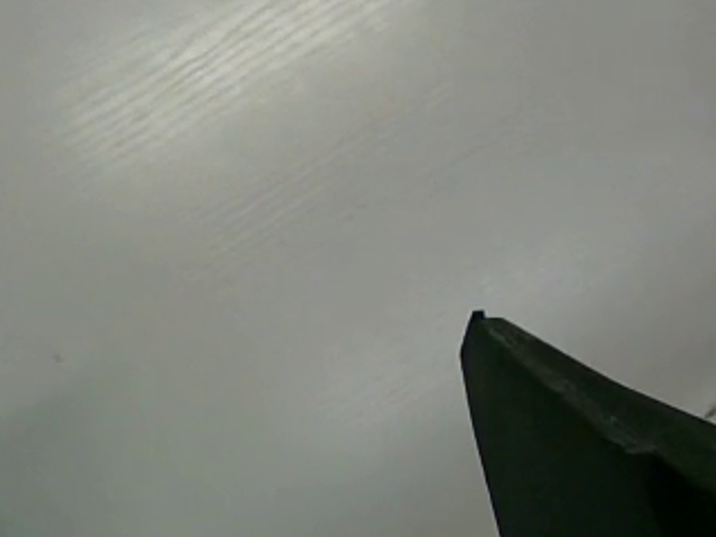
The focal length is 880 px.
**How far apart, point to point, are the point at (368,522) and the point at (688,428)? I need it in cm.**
34.0 centimeters

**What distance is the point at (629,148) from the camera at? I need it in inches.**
18.5 inches

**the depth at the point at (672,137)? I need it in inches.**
18.9 inches

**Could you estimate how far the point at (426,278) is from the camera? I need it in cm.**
42.8 centimeters

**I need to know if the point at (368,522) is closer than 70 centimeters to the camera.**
yep

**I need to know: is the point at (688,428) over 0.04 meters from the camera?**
yep

